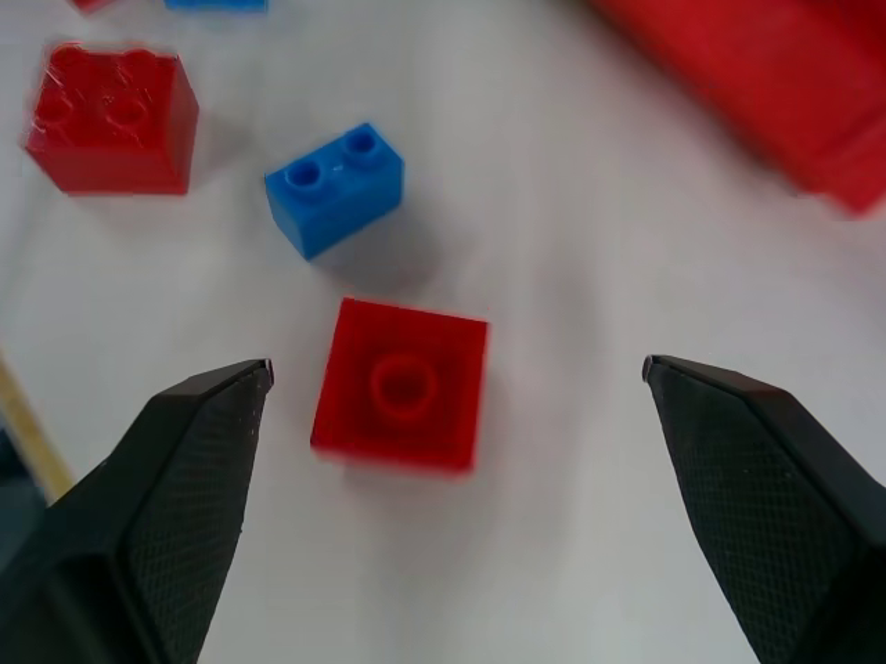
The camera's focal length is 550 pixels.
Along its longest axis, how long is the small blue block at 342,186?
1.5 inches

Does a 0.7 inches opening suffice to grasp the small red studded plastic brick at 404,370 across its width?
no

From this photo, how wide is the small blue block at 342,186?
0.9 inches

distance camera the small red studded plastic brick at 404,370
5.2 inches

